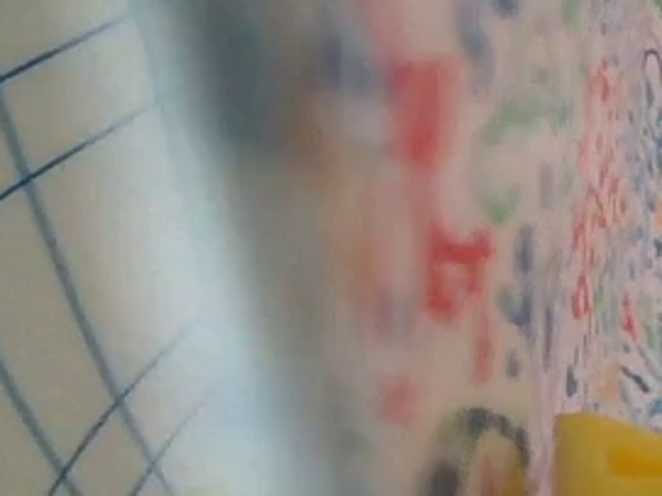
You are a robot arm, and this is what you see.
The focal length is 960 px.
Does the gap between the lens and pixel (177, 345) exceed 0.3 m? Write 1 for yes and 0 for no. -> 0
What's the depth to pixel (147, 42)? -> Around 0.119 m.
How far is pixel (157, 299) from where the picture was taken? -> Around 0.134 m.
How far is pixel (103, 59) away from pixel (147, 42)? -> Around 0.006 m.
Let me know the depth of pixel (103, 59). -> Around 0.115 m.
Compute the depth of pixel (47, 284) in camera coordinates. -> Around 0.117 m.
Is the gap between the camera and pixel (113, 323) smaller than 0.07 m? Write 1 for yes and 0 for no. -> 0
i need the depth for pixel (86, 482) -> Around 0.127 m.
